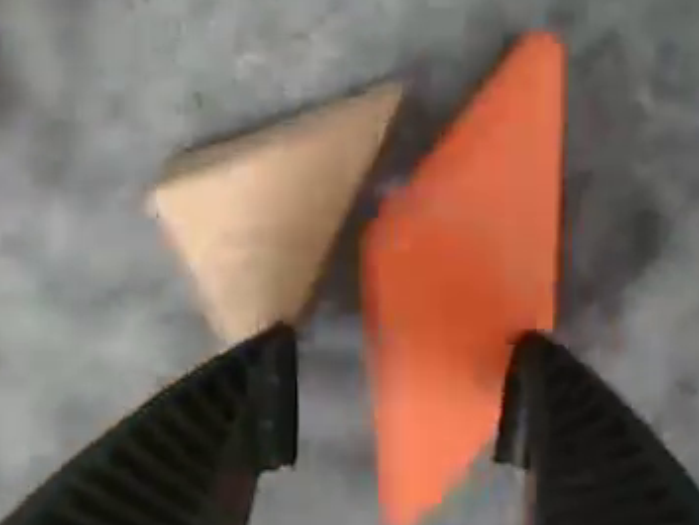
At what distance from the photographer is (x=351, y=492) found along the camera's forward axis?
14.3 centimetres

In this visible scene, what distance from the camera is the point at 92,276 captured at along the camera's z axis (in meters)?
0.128

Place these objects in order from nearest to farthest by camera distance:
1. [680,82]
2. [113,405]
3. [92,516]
[92,516]
[680,82]
[113,405]

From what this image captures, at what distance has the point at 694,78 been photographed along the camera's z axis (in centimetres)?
11.1

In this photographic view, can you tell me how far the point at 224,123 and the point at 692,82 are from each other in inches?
2.37

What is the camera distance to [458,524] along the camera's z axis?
0.477ft

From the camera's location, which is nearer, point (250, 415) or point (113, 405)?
point (250, 415)

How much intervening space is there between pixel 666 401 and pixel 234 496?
0.220 ft

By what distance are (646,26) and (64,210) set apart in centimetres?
8.0

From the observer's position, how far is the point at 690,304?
12.6 centimetres

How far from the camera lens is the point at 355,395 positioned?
135 mm

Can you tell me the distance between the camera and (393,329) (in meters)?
0.117

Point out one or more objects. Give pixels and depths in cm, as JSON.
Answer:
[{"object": "tan triangle", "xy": [268, 207], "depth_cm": 11.5}]

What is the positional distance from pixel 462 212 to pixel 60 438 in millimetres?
74

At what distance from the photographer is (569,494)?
0.311ft

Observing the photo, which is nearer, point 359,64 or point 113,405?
point 359,64

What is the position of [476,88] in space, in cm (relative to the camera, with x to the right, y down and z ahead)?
(1.6, -2.2, 11.3)

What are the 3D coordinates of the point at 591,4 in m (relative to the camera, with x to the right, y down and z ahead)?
(0.030, -0.032, 0.108)
